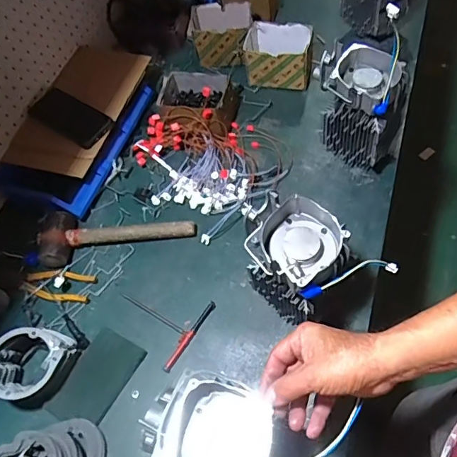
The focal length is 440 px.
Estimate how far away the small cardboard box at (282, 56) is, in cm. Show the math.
Endpoints: (243, 55), (312, 55)
True span ≈ 15.6 cm
Apparent span = 312 - 243 = 69 px
Depth = focal length · true span / apparent span = 440 · 15.6 / 69 = 99.5 cm
